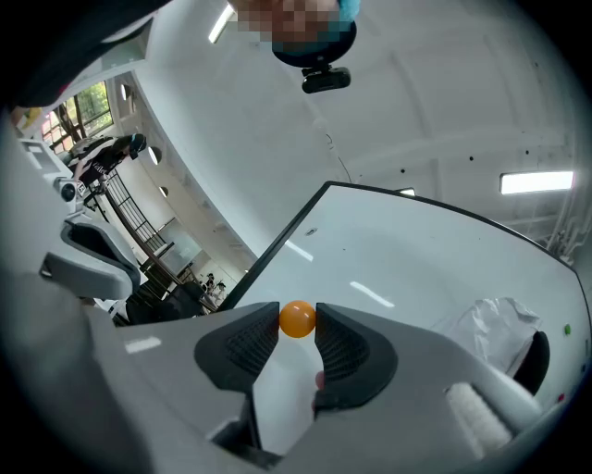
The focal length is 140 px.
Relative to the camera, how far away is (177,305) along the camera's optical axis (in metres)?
1.41

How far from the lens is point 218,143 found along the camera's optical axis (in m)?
2.21

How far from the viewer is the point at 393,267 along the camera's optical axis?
0.578ft

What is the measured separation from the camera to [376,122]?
1.49m

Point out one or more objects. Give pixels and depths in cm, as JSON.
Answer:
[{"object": "magnet", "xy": [296, 318], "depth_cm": 10.4}]

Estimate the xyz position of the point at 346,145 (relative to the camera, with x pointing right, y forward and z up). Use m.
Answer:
(0.771, 1.931, 1.421)

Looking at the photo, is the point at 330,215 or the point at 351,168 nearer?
the point at 330,215

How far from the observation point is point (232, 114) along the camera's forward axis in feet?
6.19

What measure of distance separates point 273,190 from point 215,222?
124.08 inches

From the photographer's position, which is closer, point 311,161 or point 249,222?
point 311,161

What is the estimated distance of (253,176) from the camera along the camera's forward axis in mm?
2903

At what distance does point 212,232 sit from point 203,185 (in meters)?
3.45

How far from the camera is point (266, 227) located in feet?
11.39

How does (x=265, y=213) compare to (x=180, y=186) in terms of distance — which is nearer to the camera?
(x=265, y=213)

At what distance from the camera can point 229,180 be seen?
2658 mm

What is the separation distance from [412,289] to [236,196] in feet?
10.52

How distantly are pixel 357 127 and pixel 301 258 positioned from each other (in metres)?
2.35

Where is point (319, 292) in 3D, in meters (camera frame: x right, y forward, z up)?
(0.028, 0.172, -0.073)
